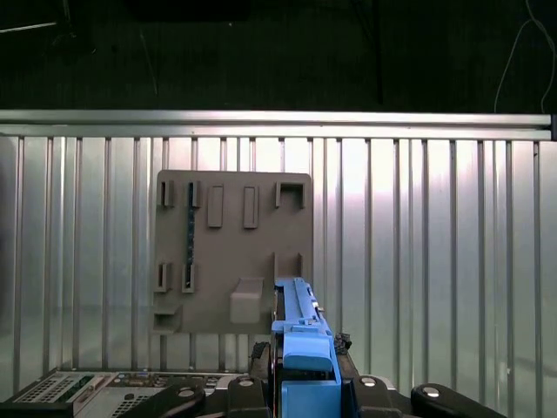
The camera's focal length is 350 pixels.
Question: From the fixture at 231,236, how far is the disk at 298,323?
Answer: Close to 31.3cm.

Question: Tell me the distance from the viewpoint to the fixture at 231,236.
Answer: Maybe 45.8cm.

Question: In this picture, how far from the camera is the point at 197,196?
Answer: About 45.1cm from the camera.

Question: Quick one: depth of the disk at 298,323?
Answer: 15.4cm from the camera.

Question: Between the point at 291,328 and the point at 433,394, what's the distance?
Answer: Close to 5.8cm.

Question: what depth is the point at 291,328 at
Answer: Maybe 14.3cm.

